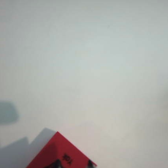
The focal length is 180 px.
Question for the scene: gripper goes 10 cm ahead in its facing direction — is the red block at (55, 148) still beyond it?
No.
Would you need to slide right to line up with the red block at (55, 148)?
No.
